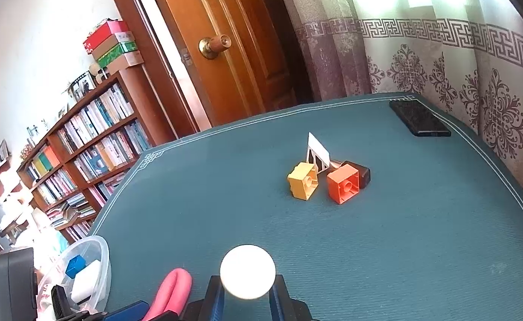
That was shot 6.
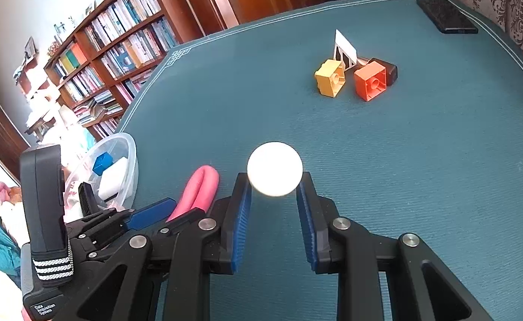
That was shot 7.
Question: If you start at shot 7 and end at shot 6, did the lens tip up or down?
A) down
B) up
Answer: B

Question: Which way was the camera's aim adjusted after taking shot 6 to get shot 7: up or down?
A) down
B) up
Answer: A

